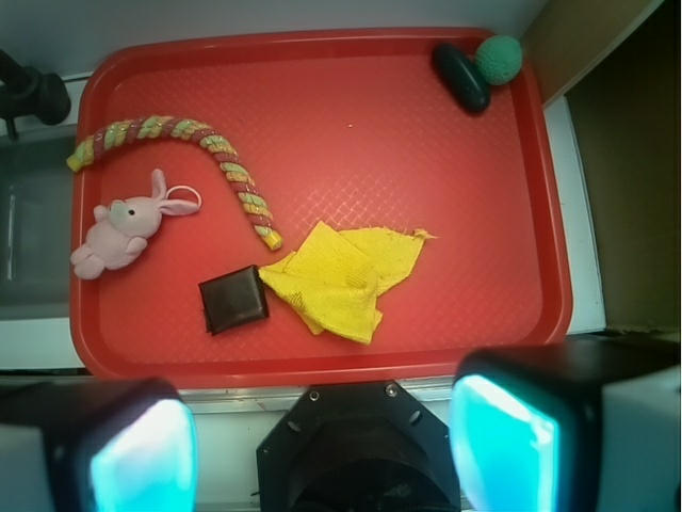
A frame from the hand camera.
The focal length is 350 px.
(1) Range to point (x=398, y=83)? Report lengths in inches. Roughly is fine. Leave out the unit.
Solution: 12
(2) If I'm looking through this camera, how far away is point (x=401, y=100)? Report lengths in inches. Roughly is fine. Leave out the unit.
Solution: 12
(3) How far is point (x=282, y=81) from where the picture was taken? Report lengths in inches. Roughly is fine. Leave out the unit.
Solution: 12
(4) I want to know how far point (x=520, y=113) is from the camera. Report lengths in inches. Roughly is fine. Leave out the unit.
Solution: 12
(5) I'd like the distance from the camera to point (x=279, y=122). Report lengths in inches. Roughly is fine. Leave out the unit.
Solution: 12
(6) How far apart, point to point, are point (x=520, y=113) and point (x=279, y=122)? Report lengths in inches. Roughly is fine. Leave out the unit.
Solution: 9
